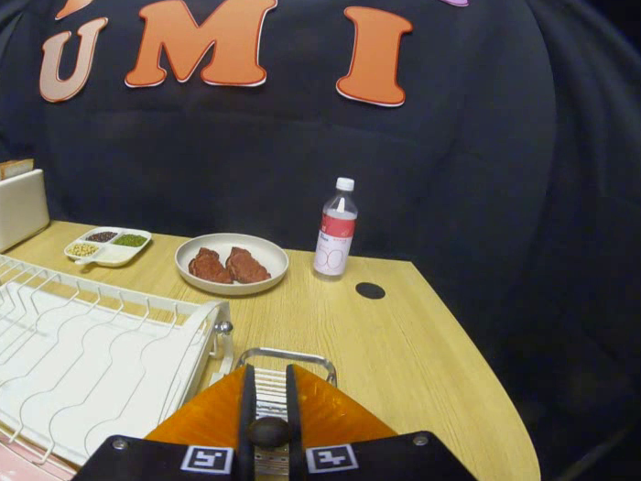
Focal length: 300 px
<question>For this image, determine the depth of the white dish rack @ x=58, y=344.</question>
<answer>20.1 centimeters</answer>
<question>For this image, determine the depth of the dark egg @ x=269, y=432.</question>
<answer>7.4 centimeters</answer>
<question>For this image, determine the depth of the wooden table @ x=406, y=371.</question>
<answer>30.8 centimeters</answer>
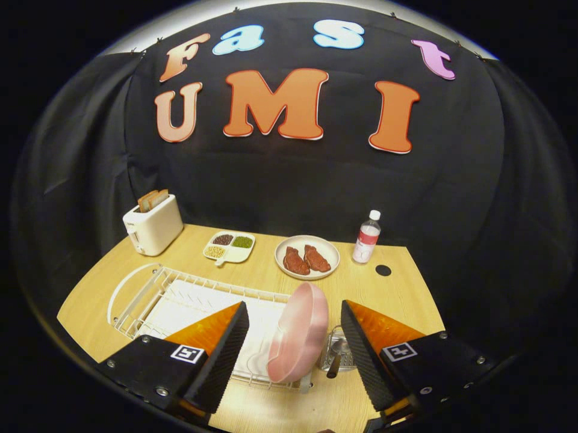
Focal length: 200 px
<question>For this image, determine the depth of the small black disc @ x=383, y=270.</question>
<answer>51.2 centimeters</answer>
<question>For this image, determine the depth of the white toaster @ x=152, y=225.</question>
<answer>47.6 centimeters</answer>
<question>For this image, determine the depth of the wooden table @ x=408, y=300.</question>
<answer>39.6 centimeters</answer>
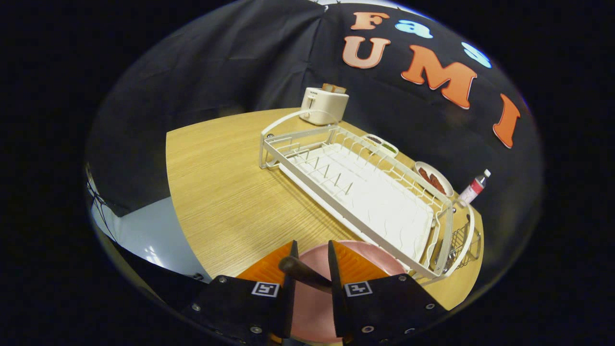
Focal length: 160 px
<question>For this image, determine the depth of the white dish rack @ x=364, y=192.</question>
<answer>31.9 centimeters</answer>
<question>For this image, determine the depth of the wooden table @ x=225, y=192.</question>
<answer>24.7 centimeters</answer>
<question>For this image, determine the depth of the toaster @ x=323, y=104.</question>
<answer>48.1 centimeters</answer>
